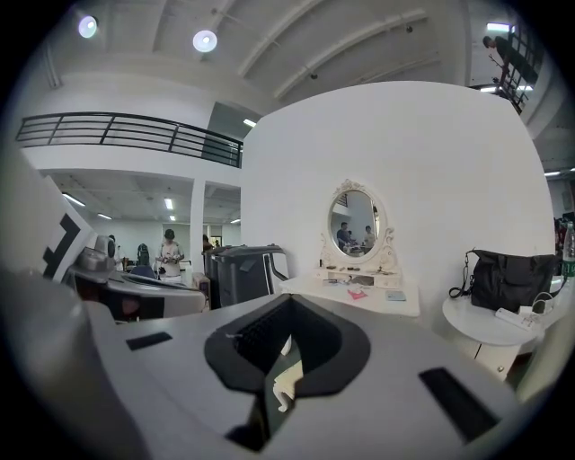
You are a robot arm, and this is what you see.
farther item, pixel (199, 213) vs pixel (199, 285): Pixel (199, 213)
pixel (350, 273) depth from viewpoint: 99.1 centimetres
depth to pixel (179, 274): 224.5 centimetres
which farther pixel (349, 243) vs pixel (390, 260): Pixel (349, 243)
